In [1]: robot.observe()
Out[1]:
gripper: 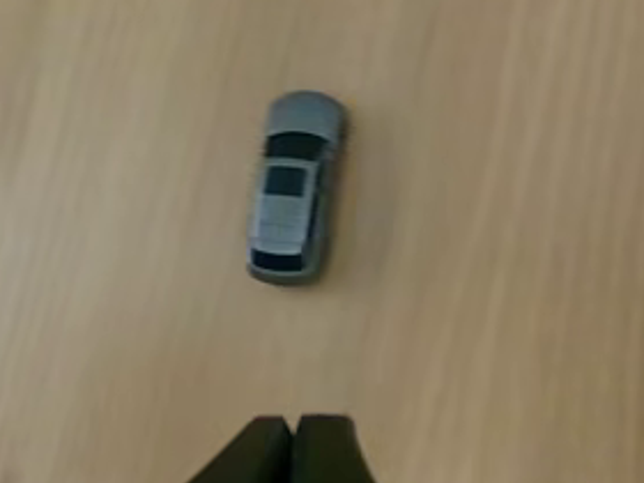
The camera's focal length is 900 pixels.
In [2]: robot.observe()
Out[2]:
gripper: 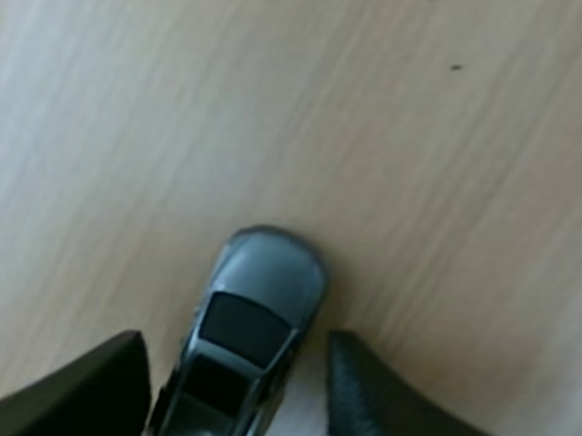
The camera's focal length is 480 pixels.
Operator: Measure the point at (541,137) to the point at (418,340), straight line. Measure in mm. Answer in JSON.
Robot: {"answer_mm": 45}
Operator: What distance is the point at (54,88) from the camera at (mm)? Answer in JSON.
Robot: {"answer_mm": 110}
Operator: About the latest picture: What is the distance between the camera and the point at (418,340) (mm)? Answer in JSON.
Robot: {"answer_mm": 95}
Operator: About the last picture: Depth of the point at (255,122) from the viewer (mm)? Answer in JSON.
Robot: {"answer_mm": 99}
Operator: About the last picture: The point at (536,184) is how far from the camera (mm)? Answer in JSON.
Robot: {"answer_mm": 88}
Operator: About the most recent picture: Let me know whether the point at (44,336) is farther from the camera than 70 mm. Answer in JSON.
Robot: {"answer": true}
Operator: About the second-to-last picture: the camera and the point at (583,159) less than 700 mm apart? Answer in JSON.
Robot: {"answer": true}
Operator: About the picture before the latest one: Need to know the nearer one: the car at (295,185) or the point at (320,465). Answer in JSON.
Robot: {"answer": "point at (320,465)"}
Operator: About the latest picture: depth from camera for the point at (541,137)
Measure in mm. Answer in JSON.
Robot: {"answer_mm": 87}
